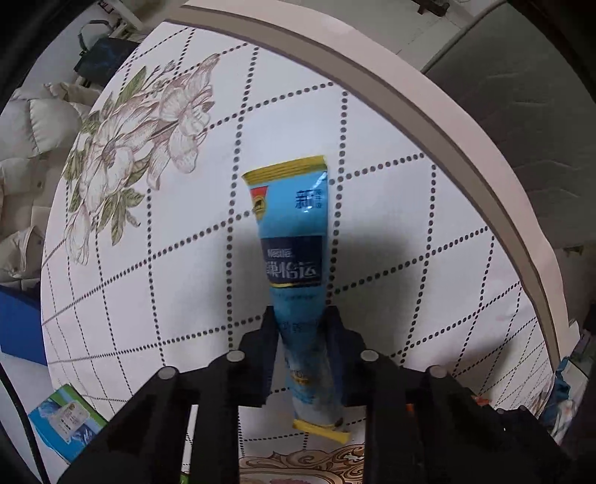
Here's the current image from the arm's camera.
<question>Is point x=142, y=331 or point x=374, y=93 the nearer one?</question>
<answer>Point x=374, y=93.</answer>
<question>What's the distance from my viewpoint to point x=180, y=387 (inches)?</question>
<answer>Approx. 2.4 inches.</answer>
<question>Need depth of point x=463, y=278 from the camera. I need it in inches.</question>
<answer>Approx. 4.0 inches.</answer>
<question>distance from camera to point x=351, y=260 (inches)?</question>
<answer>Approx. 4.0 inches.</answer>
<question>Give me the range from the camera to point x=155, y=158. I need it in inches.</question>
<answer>Approx. 3.7 inches.</answer>
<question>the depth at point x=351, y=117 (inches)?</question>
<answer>Approx. 3.5 inches.</answer>
